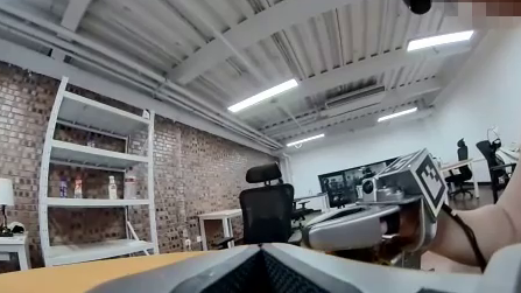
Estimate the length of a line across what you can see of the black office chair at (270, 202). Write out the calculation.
Actual size ≈ 48.1 cm
Endpoints: (240, 204), (293, 201)
Size in the image = √((293 − 240)² + (204 − 201)²) = 53 px
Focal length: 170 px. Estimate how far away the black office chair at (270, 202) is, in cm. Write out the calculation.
Depth = focal length × actual size ÷ size in the image = 170 × 48.1 ÷ 53 = 154.3 cm
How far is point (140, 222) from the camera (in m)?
1.882
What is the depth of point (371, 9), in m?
1.670
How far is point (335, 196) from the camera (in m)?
4.833
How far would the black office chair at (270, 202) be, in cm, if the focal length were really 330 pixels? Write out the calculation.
Depth = focal length × actual size ÷ size in the image = 330 × 48.1 ÷ 53 = 299.5 cm
